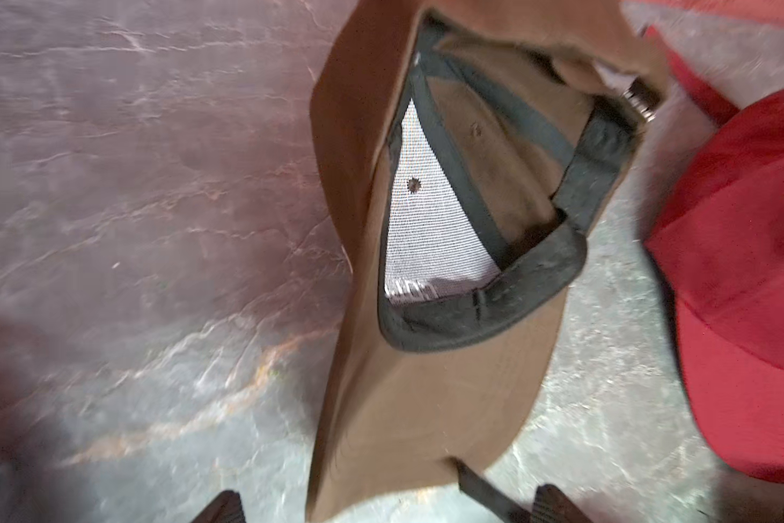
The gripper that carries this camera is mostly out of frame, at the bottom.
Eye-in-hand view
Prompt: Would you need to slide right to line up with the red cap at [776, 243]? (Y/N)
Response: Y

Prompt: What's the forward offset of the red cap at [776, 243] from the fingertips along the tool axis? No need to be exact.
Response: About 6 inches

